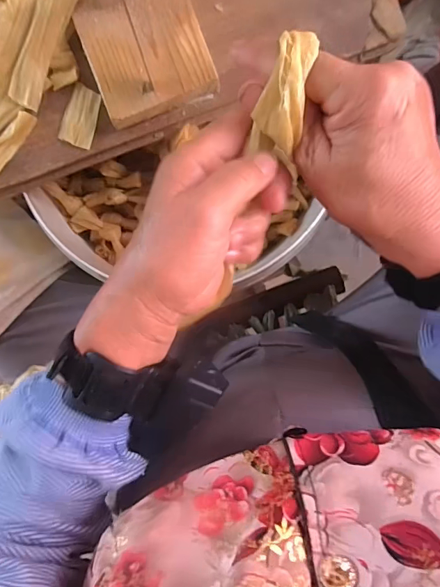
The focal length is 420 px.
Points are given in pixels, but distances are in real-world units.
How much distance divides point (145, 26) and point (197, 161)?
16.8 centimetres

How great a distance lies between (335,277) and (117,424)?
1.021ft

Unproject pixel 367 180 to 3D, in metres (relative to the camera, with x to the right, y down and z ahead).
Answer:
(0.073, -0.056, 0.213)

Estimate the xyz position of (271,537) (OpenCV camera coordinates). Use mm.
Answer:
(22, 107, 190)

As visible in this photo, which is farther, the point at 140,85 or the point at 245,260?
the point at 140,85

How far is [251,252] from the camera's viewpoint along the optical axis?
25.3 cm

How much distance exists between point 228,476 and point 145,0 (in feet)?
1.106

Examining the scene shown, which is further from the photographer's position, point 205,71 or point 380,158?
point 205,71

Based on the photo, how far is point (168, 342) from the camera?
25.4 centimetres

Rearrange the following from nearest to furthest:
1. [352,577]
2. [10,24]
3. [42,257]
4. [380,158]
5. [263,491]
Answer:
[352,577] → [380,158] → [263,491] → [10,24] → [42,257]

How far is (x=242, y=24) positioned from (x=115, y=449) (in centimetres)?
33.1

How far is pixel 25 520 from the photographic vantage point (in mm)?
235

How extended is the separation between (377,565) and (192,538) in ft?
0.278

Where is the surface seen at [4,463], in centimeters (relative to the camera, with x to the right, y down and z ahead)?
(-12.6, 9.9, 24.0)

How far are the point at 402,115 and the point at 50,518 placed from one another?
0.282m

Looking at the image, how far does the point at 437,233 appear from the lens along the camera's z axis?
0.222 meters

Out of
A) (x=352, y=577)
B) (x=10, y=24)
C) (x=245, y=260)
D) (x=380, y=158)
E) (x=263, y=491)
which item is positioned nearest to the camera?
(x=352, y=577)

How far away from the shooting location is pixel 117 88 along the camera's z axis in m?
0.315

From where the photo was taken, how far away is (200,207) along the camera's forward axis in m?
0.201

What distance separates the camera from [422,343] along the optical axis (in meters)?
0.284

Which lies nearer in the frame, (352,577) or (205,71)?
(352,577)

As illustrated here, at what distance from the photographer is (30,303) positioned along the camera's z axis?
39.4 cm

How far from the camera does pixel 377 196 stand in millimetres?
216
